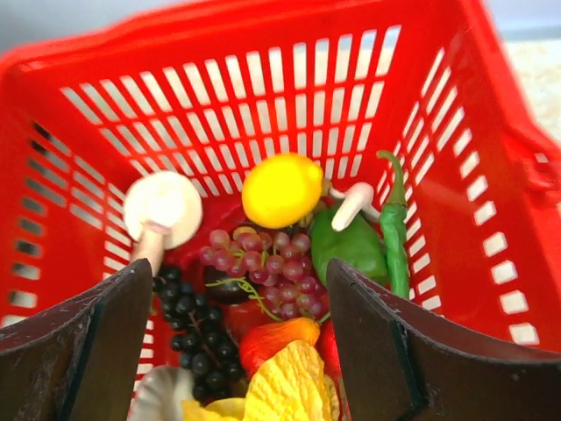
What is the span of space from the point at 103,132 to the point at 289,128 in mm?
165

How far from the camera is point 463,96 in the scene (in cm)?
23.4

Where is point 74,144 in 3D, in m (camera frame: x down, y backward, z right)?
(-0.056, -0.304, -0.173)

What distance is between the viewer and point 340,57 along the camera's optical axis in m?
0.281

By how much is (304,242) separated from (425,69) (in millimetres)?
182

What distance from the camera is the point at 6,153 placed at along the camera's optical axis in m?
0.235

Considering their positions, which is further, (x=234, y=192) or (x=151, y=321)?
(x=234, y=192)

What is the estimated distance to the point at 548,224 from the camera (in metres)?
0.185

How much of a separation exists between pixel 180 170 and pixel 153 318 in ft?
0.516

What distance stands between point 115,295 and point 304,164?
10.67 inches

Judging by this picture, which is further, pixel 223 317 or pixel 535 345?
pixel 223 317

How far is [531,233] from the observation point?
0.189 meters

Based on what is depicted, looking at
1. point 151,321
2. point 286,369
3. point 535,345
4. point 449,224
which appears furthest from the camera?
point 151,321

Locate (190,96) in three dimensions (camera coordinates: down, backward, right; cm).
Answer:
(-9.1, -29.6, -7.2)

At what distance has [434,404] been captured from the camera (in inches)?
2.69

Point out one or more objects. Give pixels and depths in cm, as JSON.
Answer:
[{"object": "lemon", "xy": [283, 189], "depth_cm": 35.0}]

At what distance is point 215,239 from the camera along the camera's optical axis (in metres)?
0.343

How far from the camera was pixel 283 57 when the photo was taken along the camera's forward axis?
0.895 ft
